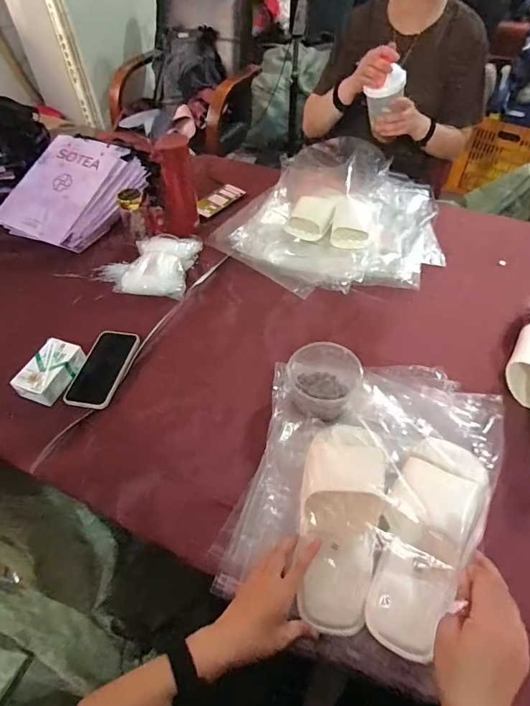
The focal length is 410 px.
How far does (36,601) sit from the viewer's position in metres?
0.498

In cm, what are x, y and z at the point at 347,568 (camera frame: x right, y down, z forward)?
(10.3, 26.9, 52.0)

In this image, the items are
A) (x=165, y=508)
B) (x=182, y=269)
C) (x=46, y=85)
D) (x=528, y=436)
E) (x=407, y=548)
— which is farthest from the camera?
(x=46, y=85)

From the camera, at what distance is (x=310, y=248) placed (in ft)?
3.008

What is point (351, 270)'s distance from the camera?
33.12 inches

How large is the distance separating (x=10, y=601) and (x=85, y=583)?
12.2 cm

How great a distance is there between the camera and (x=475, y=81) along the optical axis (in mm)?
1046

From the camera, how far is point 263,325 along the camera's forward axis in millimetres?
785

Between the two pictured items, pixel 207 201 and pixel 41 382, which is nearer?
pixel 41 382

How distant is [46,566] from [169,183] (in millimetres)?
758

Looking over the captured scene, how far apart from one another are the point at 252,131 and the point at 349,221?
1.605 meters

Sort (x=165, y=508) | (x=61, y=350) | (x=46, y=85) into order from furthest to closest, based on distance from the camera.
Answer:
1. (x=46, y=85)
2. (x=61, y=350)
3. (x=165, y=508)

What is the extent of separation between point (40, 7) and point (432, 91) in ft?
5.349

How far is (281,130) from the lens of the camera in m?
2.215

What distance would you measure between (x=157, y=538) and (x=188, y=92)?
1.707 meters

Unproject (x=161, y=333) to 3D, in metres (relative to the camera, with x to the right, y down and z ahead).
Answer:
(-0.193, -0.037, 0.763)

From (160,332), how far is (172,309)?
0.226 feet

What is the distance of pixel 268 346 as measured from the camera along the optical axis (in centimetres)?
74.8

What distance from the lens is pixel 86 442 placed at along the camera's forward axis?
2.084 feet

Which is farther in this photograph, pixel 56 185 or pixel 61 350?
pixel 56 185

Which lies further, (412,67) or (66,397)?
(412,67)

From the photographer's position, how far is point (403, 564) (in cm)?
50.9

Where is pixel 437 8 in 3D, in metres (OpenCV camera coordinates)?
(0.408, -0.818, 0.976)
